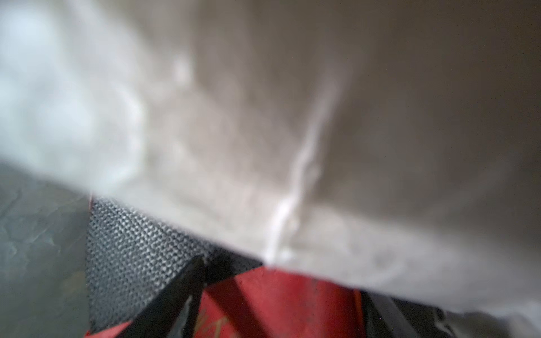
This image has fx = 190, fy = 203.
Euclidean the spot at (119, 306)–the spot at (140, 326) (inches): 2
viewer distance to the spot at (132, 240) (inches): 4
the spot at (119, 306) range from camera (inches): 4
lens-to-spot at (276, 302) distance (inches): 3
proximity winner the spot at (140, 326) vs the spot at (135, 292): spot at (140, 326)
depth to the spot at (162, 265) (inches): 4
